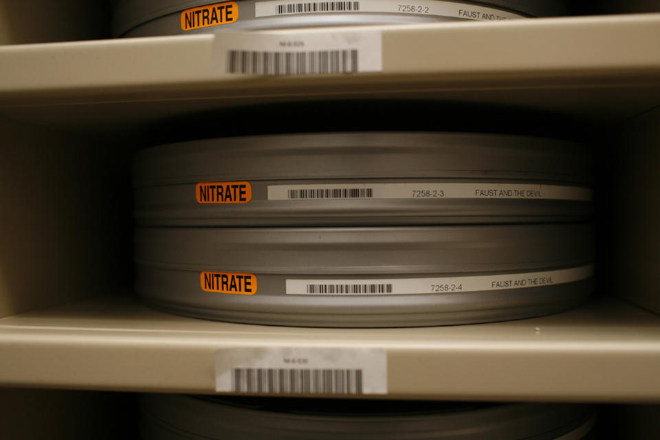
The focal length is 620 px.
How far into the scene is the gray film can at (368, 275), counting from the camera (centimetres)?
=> 35.0
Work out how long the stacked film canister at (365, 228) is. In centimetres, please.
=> 25.9
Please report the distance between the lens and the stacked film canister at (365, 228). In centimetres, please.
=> 35.2
